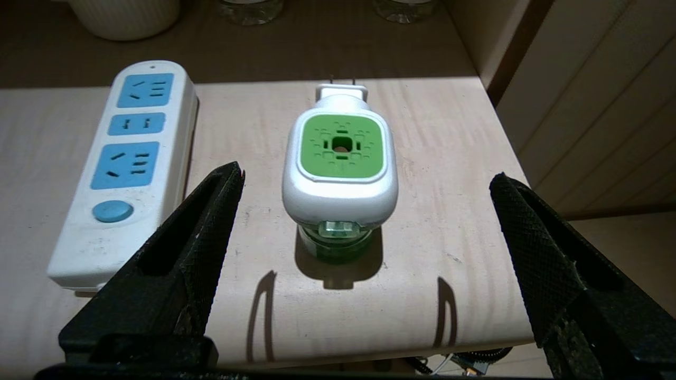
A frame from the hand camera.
- Where along the depth axis is the surface at [332, 271], counting from the camera? A rough figure will do.
- 22 centimetres
- Identify the one closer to the camera: the surface at [136, 192] or the surface at [54, 211].
- The surface at [136, 192]
- quick check: the surface at [232, 146] or the surface at [91, 28] closer to cam?
- The surface at [232, 146]
- How far is the surface at [462, 46] from me, looking through this camera? A rough figure will do.
- 34 centimetres
- In this picture, how far from the camera is the surface at [312, 225]? A rough figure will do.
- 15 centimetres
- Give the 3D distance separating the surface at [232, 146] and the surface at [332, 271]. A rough figure will do.
- 13 centimetres
